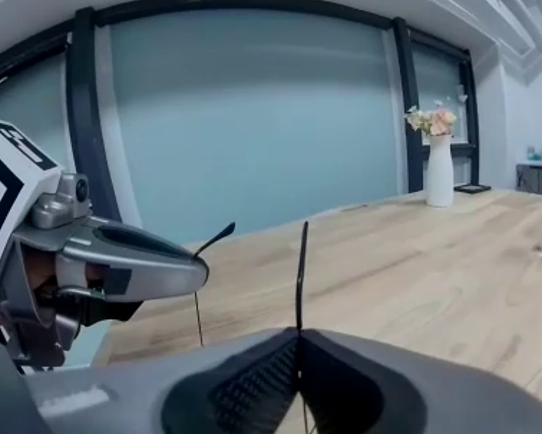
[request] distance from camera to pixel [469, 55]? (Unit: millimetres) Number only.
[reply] 1170
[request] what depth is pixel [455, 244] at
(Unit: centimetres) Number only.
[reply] 36.4
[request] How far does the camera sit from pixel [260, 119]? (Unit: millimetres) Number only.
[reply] 988
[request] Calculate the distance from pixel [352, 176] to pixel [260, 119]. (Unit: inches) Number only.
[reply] 23.5
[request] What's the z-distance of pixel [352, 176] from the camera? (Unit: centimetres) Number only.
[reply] 118.3
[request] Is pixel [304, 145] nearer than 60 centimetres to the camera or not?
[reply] No
